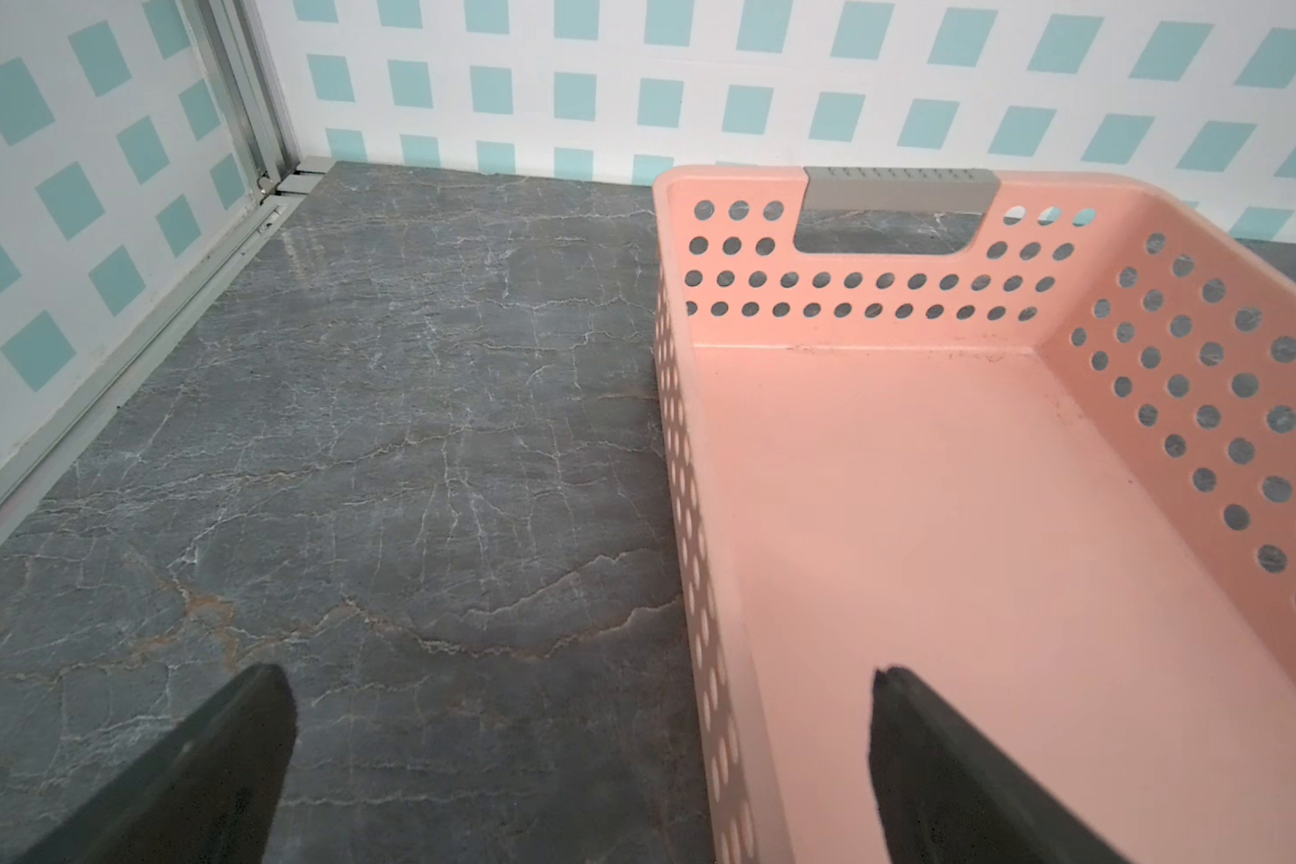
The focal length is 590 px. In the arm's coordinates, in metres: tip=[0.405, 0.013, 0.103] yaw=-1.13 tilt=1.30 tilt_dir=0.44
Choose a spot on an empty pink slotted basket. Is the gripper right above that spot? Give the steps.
Empty pink slotted basket: pixel (1216, 423)
Where the gripper would land: (564, 849)
Offset right in the picture ≈ 0.241 m
Offset up in the picture ≈ 0.110 m
Picture right, in the arm's axes = (cos(yaw), sin(yaw)) = (cos(-1.13), sin(-1.13)) = (0.427, -0.904)
Picture up, in the arm's axes = (-sin(yaw), cos(yaw)) = (0.904, 0.427)
Move = offset right · picture right + offset up · picture up = 0.241 · (0.427, -0.904) + 0.110 · (0.904, 0.427) = (0.202, -0.171) m
New position = tip + move = (0.405, 0.013) + (0.202, -0.171) = (0.607, -0.158) m
Length of the move = √(0.202² + (-0.171)²) = 0.265 m
Lined up (within 0.02 m)? 0.265 ≥ 0.02, so no
